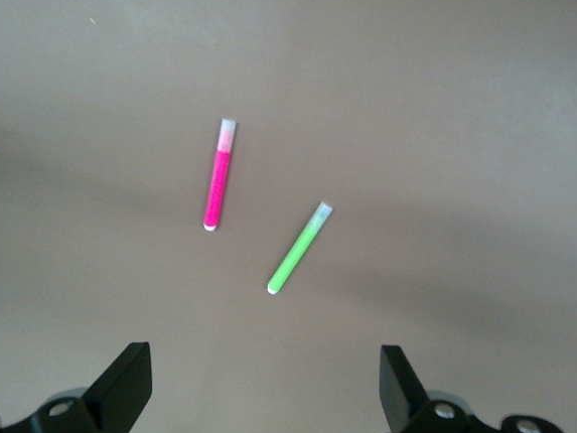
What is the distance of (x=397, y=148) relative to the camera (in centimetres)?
43.8

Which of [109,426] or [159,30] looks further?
[159,30]

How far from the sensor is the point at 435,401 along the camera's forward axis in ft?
0.366

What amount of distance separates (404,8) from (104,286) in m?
0.491

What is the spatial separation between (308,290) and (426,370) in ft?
0.634

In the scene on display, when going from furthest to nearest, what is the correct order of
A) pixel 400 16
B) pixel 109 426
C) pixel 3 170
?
pixel 3 170
pixel 400 16
pixel 109 426

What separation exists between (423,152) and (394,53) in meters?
0.112

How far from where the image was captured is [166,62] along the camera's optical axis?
43.2 cm

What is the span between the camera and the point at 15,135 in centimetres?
46.9

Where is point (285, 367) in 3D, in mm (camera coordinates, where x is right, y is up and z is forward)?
(-4, -204, 528)

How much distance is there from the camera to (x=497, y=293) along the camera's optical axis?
18.75 inches

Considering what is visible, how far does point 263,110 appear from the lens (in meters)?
0.438

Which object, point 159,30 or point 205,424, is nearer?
point 159,30

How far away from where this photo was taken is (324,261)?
482 mm

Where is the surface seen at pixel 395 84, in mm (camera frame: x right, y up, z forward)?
(116, 144, 420)

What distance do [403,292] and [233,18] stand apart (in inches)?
14.76

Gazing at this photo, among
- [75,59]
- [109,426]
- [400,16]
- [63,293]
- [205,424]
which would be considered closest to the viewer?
[109,426]

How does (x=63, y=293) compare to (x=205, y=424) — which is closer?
(x=63, y=293)

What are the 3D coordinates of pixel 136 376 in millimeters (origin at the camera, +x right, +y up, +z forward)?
(-53, -56, 137)

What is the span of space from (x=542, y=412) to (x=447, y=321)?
193 mm

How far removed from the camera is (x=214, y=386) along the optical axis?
54.6 cm

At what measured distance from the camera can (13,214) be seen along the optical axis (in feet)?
1.632

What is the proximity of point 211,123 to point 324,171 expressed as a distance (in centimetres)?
14.1
